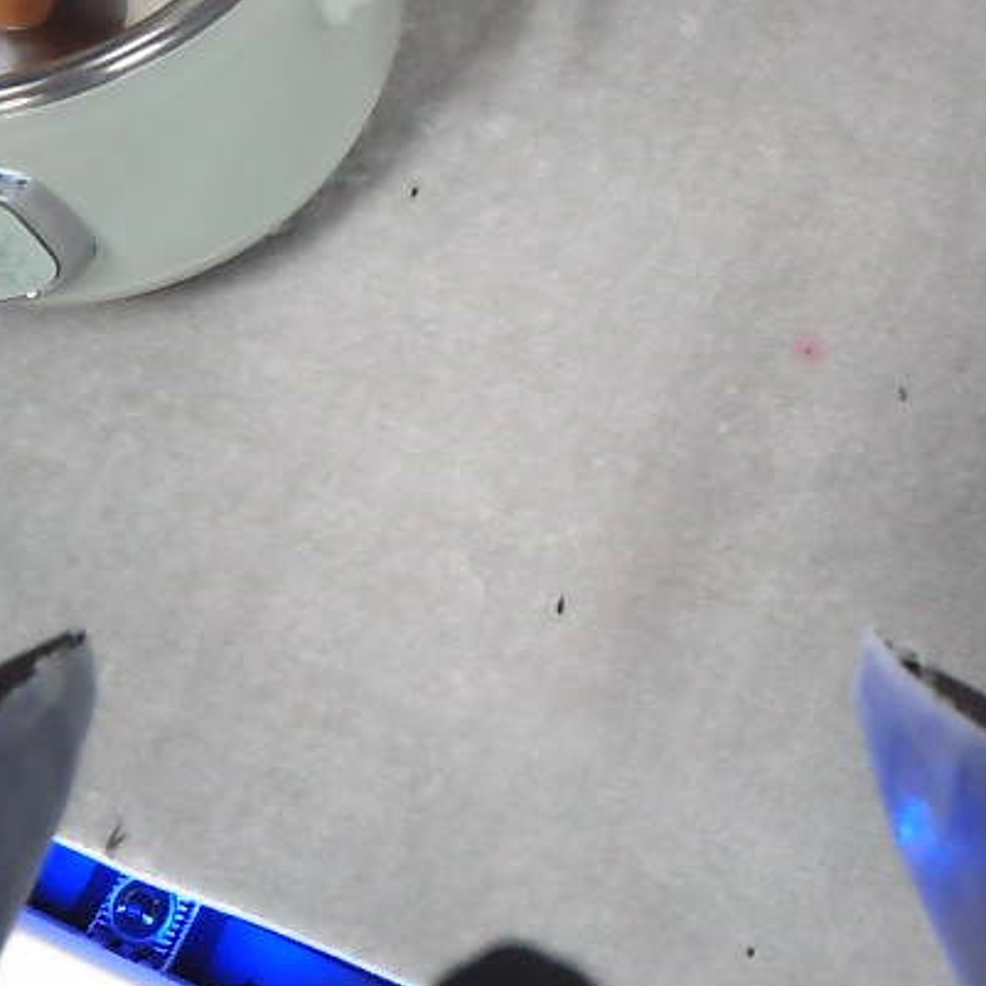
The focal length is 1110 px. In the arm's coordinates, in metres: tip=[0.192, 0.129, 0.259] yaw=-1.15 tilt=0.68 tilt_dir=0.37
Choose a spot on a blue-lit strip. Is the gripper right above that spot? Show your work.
Blue-lit strip: pixel (222, 950)
Going straight down, the gripper lands at: (461, 753)
Offset right in the image: about -0.017 m
Offset up in the image: about -0.023 m
Image right, in the arm's axes = (cos(yaw), sin(yaw)) = (cos(-1.15), sin(-1.15)) = (0.408, -0.913)
Image up, in the arm's axes = (-sin(yaw), cos(yaw)) = (0.913, 0.408)
Move = offset right * image right + offset up * image up = -0.017 * (0.408, -0.913) + (-0.023) * (0.913, 0.408) = (-0.028, 0.006) m
Target = tip + move = (0.192, 0.129) + (-0.028, 0.006) = (0.164, 0.135) m
Length of the move = sqrt((-0.028)^2 + 0.006^2) = 0.029 m
Lined up (within 0.02 m)? 0.029 >= 0.02, so no
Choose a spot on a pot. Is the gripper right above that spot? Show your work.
Pot: pixel (158, 134)
Going straight down, the gripper lands at: (461, 753)
Offset right in the image: about -0.089 m
Offset up in the image: about 0.160 m
Image right, in the arm's axes = (cos(yaw), sin(yaw)) = (cos(-1.15), sin(-1.15)) = (0.408, -0.913)
Image up, in the arm's axes = (-sin(yaw), cos(yaw)) = (0.913, 0.408)
Move = offset right * image right + offset up * image up = -0.089 * (0.408, -0.913) + 0.160 * (0.913, 0.408) = (0.110, 0.147) m
Target = tip + move = (0.192, 0.129) + (0.110, 0.147) = (0.302, 0.276) m
Length of the move = sqrt(0.110^2 + 0.147^2) = 0.184 m
Lined up (within 0.02 m)? 0.184 >= 0.02, so no
